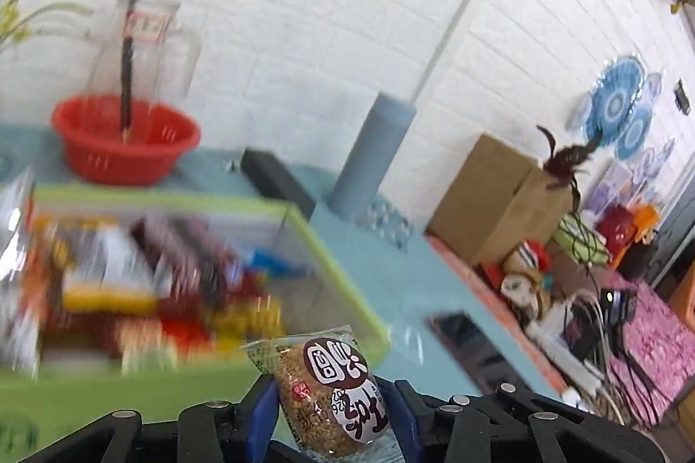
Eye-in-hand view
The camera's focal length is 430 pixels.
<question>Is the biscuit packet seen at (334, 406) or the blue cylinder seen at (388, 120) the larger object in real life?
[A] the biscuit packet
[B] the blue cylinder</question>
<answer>[B]</answer>
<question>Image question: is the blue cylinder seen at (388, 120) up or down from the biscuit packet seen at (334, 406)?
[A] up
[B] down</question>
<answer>[A]</answer>
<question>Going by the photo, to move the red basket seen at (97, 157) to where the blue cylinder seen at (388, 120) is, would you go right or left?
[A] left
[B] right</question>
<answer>[B]</answer>
